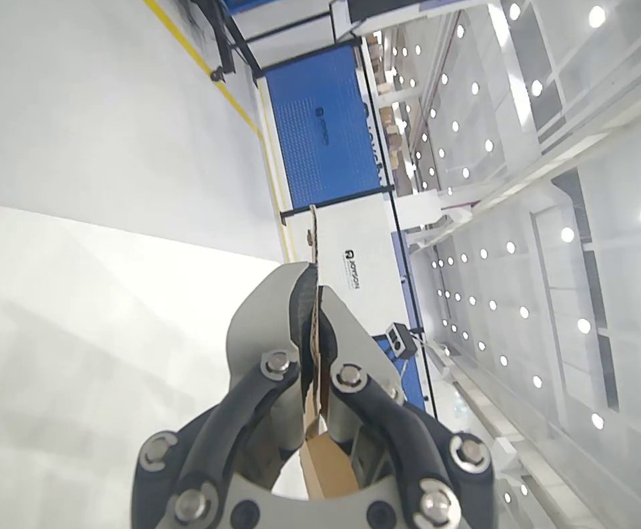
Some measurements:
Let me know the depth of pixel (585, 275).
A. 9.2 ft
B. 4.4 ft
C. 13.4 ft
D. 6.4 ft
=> C
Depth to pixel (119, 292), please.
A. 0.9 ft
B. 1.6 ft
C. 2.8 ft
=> A
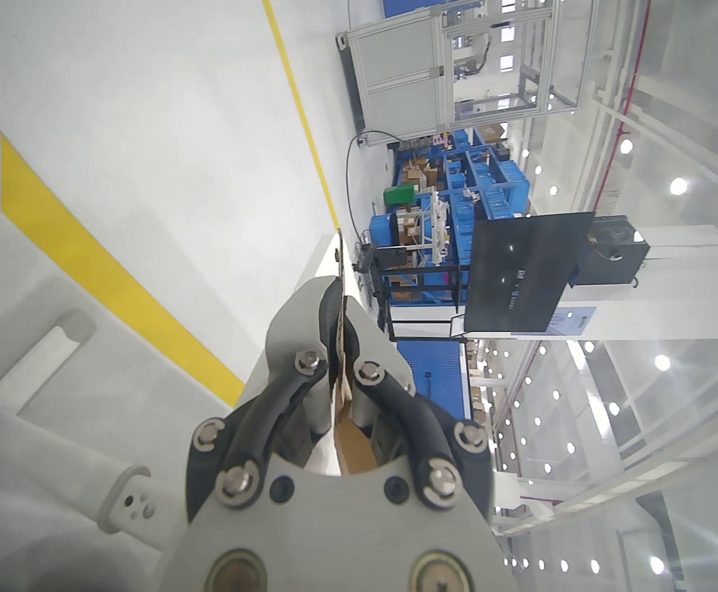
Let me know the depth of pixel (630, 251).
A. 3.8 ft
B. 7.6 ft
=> B
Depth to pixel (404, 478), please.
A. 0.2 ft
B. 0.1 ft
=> A
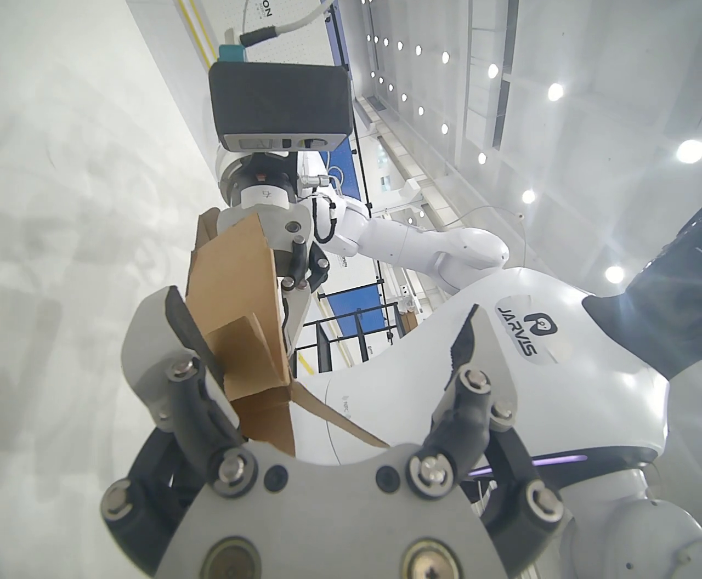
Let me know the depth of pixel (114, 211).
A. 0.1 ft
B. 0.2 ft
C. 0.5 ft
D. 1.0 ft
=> D
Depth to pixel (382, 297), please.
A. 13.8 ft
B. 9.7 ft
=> A
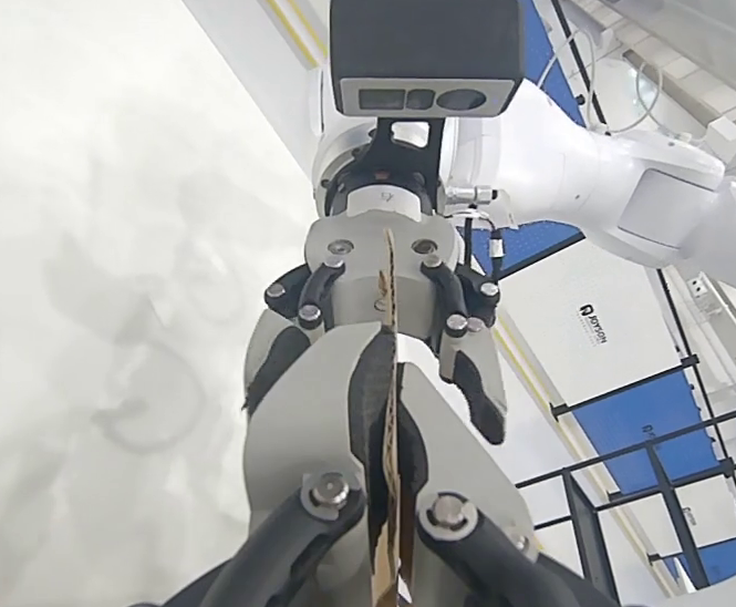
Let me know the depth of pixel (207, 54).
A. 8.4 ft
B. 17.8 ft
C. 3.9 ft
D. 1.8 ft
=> D
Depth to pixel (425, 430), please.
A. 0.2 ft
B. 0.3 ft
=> B
